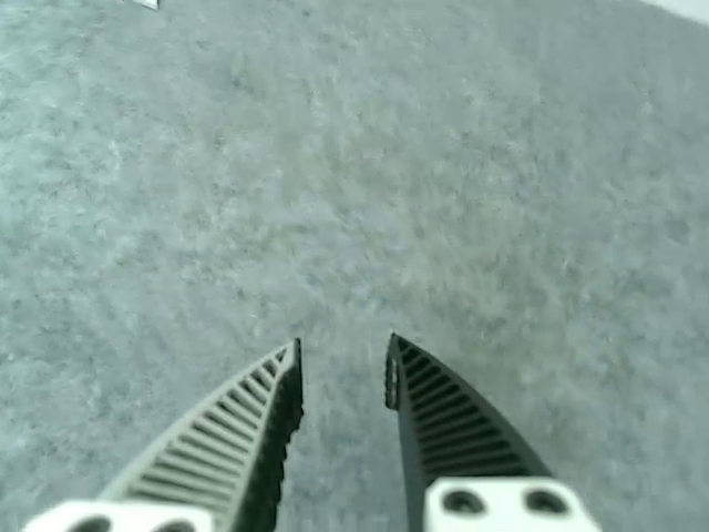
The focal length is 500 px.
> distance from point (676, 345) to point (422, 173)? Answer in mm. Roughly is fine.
~134 mm
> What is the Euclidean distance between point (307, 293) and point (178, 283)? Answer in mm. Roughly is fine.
~50 mm
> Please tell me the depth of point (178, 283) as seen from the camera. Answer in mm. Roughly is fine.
~196 mm
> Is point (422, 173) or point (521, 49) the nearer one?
point (422, 173)
